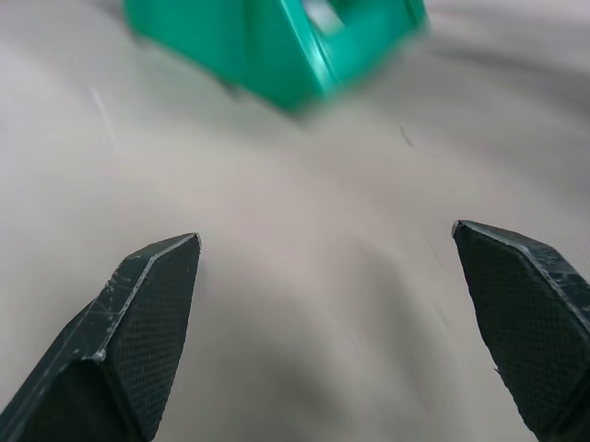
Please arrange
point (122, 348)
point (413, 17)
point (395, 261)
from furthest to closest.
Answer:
point (413, 17)
point (395, 261)
point (122, 348)

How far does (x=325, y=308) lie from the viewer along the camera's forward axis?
0.379 feet

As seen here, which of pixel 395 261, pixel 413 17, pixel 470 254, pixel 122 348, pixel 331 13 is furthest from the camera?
pixel 413 17

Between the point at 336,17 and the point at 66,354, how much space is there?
177mm

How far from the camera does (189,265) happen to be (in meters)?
0.094

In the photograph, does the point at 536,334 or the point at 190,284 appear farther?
the point at 190,284

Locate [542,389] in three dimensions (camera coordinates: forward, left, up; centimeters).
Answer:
(6.5, -4.5, -3.1)

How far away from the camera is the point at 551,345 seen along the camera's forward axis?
0.203 ft

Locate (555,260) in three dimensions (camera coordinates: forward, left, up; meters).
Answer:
(0.070, -0.051, -0.007)

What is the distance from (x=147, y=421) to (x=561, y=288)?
78 millimetres

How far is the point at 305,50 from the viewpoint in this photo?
0.159m

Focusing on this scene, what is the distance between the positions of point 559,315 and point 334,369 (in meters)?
0.060

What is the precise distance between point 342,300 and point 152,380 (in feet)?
0.213

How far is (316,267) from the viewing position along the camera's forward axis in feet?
0.409

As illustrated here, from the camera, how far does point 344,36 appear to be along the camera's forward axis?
17.2cm

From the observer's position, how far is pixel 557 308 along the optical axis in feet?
0.199

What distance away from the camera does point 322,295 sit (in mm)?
118

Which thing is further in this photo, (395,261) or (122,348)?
(395,261)

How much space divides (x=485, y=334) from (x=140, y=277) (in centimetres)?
8.1

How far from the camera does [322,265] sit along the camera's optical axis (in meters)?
0.125

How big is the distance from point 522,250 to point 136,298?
0.246 feet

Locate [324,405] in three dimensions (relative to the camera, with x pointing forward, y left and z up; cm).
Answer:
(9.5, -0.8, -4.8)

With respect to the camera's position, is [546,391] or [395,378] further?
[395,378]
